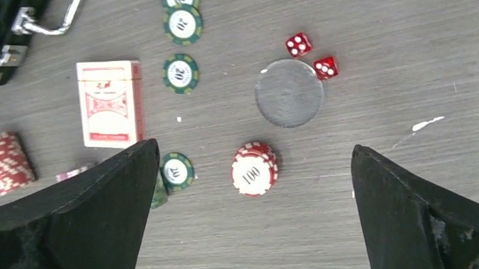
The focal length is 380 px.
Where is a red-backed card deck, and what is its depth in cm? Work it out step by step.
Location: (107, 78)
Edge pixels: (108, 61), (112, 147)
Apparent size = √((112 − 108)² + (147 − 61)²) = 86 px
Real size ≈ 8.9 cm
Depth = focal length × real size ÷ apparent size = 380 × 8.9 ÷ 86 = 39.3 cm
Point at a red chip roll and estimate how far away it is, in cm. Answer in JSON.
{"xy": [3, 157], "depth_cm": 43.6}
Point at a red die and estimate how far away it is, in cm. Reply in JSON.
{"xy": [297, 42], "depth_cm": 33.1}
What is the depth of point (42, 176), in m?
0.463
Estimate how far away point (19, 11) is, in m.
0.395
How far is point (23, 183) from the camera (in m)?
0.445
